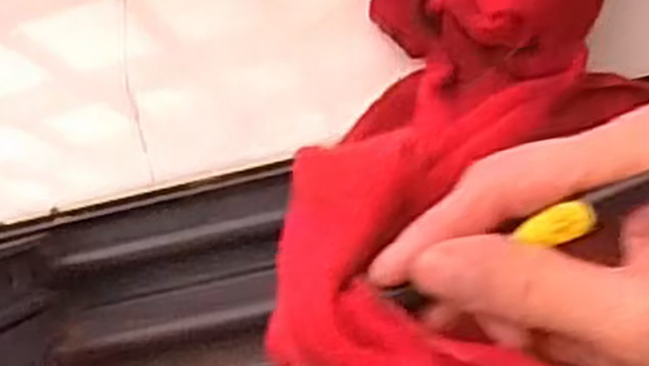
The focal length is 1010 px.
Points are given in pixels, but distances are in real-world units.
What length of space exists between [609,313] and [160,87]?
35.55 inches

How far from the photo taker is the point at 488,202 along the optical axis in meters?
0.28

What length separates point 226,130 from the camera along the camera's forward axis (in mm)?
1150

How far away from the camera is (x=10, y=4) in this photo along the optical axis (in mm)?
735

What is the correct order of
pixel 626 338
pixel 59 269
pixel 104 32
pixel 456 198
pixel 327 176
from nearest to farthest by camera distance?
pixel 626 338, pixel 456 198, pixel 327 176, pixel 59 269, pixel 104 32

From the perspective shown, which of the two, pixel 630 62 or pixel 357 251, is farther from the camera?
pixel 630 62

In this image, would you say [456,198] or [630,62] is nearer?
[456,198]

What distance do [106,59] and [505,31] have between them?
2.303ft

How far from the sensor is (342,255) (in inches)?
12.20

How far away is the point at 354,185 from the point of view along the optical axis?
1.079 feet

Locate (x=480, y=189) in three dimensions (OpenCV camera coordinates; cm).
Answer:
(4.3, 0.2, 28.1)

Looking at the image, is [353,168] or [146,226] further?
[146,226]

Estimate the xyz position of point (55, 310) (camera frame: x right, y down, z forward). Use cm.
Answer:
(-11.2, 5.3, 41.2)

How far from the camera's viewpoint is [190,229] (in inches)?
17.09

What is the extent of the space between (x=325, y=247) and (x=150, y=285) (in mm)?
139

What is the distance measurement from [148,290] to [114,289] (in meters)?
0.01

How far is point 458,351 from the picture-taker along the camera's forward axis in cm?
28.6

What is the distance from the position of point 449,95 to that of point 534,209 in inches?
4.69

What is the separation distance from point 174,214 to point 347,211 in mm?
133

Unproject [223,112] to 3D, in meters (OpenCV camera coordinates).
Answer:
(-0.115, -0.080, 1.145)

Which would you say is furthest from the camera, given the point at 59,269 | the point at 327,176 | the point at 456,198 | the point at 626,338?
the point at 59,269

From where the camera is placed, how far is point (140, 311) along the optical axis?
1.387ft

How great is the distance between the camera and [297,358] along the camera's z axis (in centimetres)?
30.6
